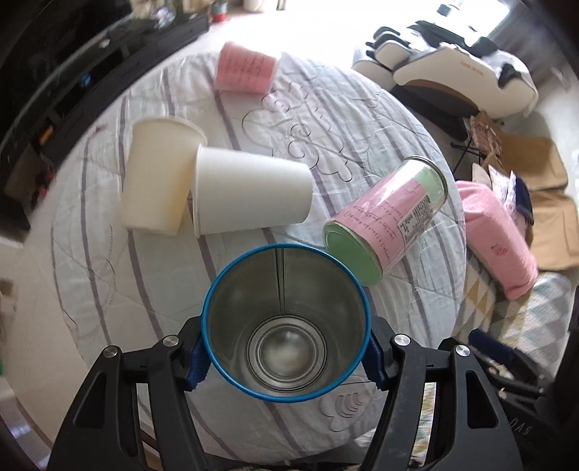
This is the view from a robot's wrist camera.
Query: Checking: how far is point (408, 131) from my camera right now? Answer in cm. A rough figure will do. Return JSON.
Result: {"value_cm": 26}
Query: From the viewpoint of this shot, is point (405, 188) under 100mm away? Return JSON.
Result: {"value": false}
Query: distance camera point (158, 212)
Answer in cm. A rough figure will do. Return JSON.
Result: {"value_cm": 15}
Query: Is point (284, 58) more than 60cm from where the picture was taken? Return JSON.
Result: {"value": false}
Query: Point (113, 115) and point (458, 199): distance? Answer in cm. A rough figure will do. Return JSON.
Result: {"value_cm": 51}
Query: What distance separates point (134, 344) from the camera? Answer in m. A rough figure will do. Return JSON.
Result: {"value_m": 0.16}
